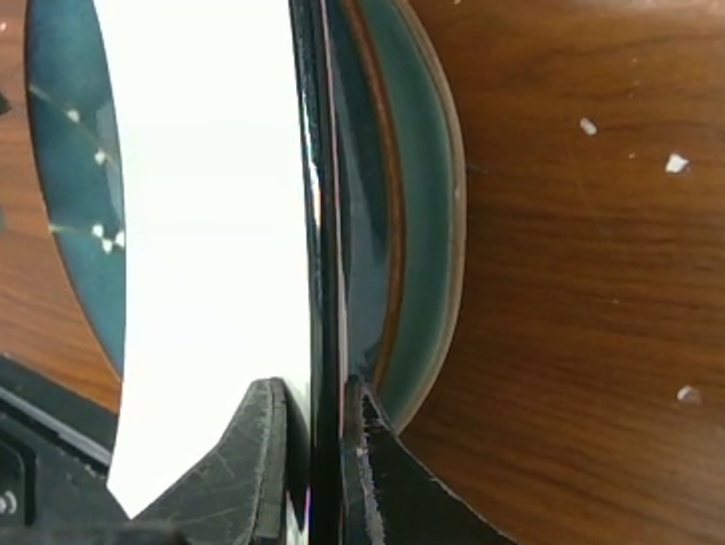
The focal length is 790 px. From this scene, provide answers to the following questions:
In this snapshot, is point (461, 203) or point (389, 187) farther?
point (461, 203)

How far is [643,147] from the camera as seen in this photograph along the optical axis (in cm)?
22.4

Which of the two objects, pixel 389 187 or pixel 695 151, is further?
pixel 695 151

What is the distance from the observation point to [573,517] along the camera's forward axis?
247 mm

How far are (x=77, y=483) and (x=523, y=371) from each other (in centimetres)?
27.9

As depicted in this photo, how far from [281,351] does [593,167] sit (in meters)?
0.127

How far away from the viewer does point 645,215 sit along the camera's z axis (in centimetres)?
22.6

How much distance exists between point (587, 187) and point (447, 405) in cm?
8.8

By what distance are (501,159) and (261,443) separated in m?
0.167

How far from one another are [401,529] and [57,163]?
0.295 meters

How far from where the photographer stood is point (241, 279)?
0.540 ft

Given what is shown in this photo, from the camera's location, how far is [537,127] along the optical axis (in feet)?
0.800

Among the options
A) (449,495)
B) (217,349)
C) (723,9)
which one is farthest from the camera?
(723,9)

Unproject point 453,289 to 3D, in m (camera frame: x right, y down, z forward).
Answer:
(0.024, 0.005, 0.215)

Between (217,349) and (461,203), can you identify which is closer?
(217,349)

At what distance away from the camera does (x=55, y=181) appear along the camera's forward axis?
334 mm

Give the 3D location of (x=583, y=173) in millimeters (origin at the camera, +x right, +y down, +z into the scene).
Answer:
(65, -29, 236)

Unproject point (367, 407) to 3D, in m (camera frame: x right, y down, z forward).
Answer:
(0.001, 0.022, 0.125)

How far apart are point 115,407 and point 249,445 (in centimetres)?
32.2

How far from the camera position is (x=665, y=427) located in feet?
0.744

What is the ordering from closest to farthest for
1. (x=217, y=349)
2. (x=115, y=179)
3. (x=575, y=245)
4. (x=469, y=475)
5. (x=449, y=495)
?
1. (x=449, y=495)
2. (x=217, y=349)
3. (x=575, y=245)
4. (x=469, y=475)
5. (x=115, y=179)

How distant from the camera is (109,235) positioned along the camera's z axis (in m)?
0.320

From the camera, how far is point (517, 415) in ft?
0.840
